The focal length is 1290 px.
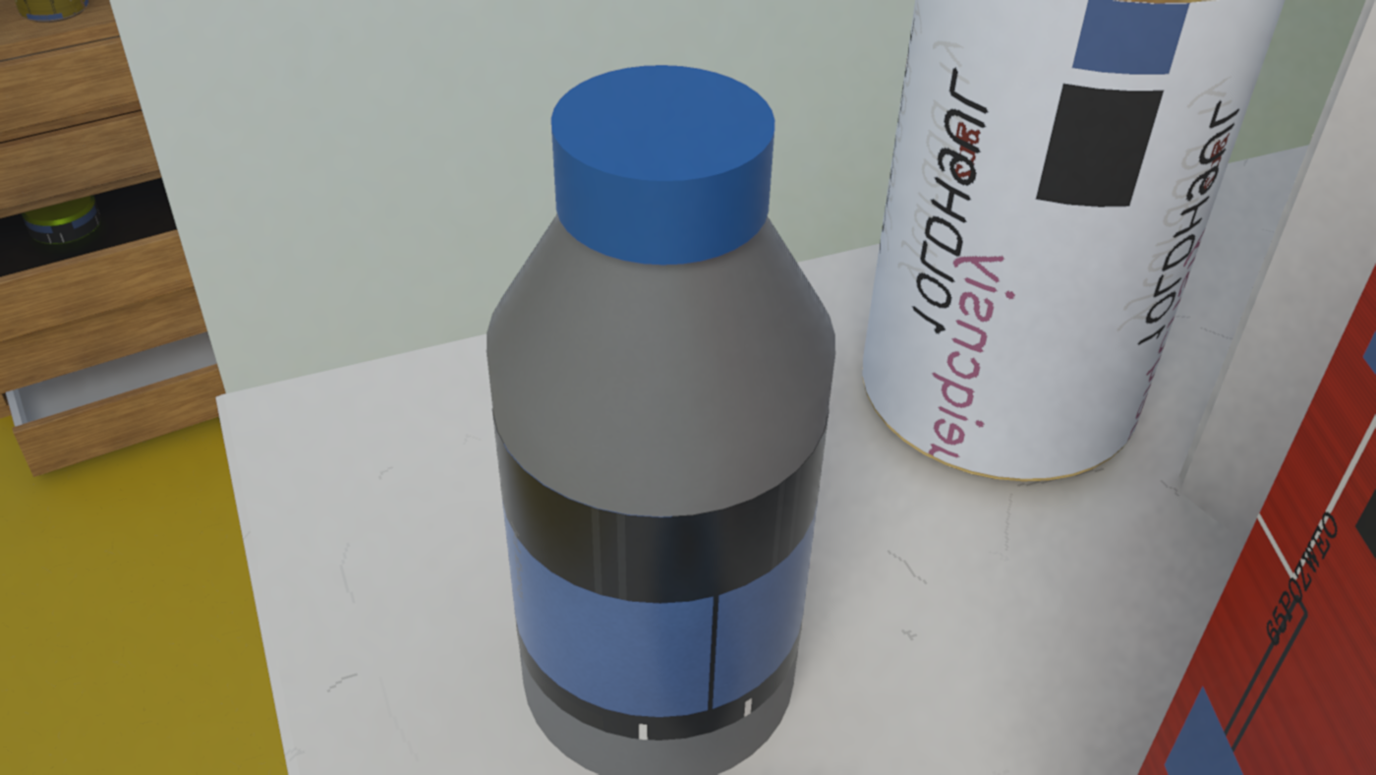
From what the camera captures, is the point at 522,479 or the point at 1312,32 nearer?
the point at 522,479

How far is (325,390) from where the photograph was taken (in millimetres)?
311

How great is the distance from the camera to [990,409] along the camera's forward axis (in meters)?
0.276

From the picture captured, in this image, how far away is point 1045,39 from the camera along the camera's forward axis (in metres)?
0.221

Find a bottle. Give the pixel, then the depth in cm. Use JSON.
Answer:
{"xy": [659, 430], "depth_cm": 17.7}

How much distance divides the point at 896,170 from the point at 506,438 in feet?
0.381

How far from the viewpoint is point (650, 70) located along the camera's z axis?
7.19 inches

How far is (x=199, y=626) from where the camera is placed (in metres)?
1.420

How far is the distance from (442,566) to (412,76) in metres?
0.315

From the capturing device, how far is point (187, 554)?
58.92 inches

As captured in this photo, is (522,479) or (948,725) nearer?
(522,479)

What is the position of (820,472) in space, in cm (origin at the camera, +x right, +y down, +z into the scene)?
(2.1, 1.4, 20.9)

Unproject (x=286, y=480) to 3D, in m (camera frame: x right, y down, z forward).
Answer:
(-0.090, 0.021, 0.289)

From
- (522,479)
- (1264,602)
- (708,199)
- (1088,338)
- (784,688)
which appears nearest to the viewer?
(1264,602)

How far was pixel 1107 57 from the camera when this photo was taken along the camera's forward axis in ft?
0.719

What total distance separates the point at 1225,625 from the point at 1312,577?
19 millimetres

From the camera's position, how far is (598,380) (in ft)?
0.580

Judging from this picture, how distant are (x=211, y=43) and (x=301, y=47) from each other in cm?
3.3
